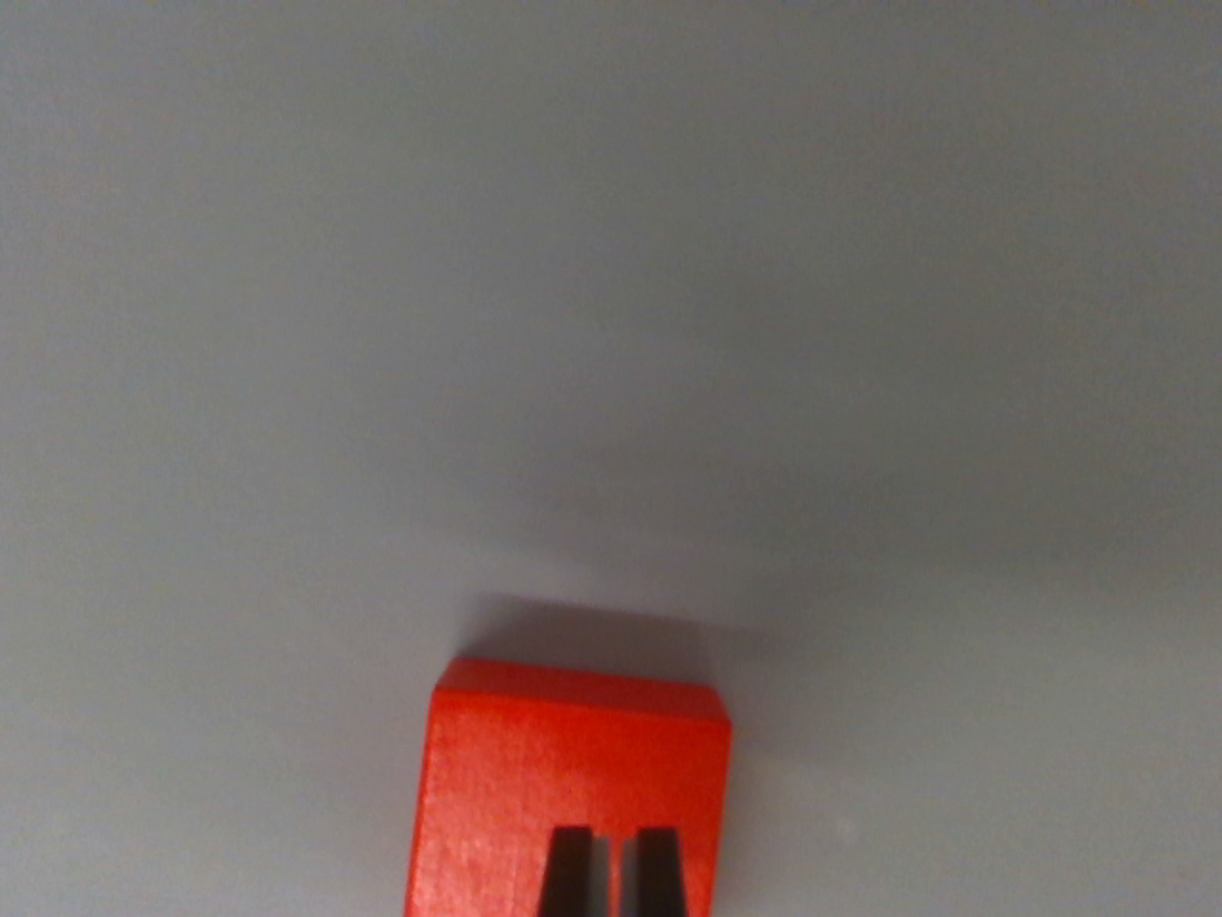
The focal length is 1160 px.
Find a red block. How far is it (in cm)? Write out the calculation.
Position in the image: (537, 749)
Edges: (421, 785), (719, 820)
Span in pixels = sqrt((719 - 421)^2 + (820 - 785)^2) = 300 px
Actual span: about 4.3 cm
Depth = focal length * actual span / span in pixels = 1160 * 4.3 / 300 = 16.6 cm
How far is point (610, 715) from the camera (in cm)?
16.8
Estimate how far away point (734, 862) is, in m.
0.189
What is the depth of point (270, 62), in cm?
17.9
